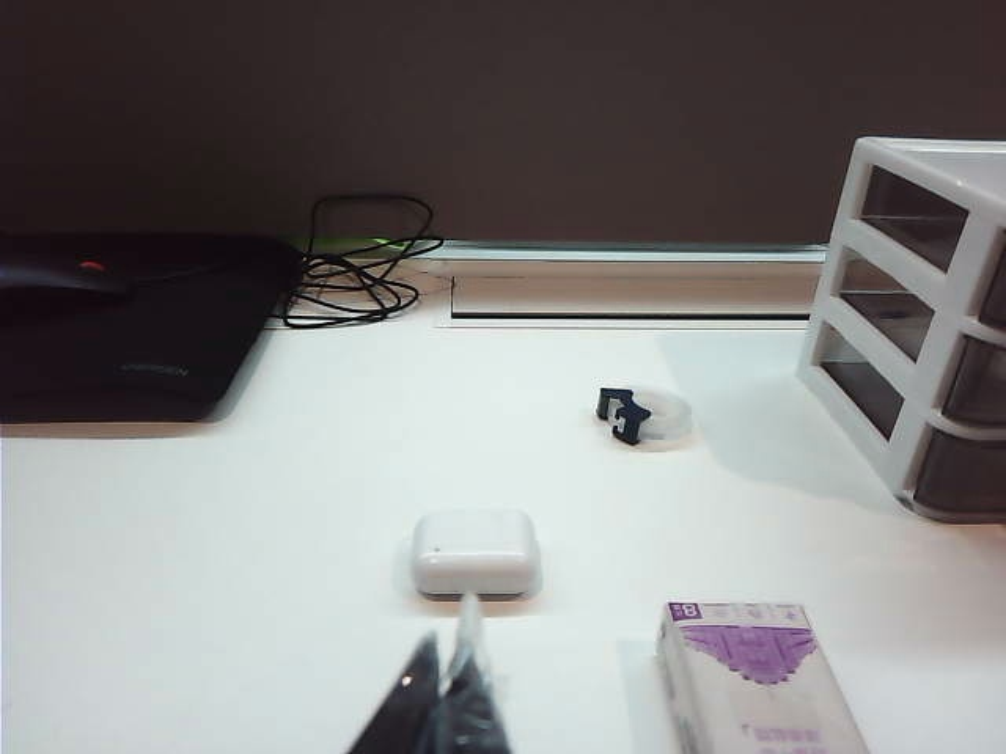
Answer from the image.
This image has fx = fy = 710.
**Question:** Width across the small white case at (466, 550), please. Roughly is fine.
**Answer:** 4 centimetres.

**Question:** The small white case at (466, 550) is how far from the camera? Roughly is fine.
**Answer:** 31 centimetres.

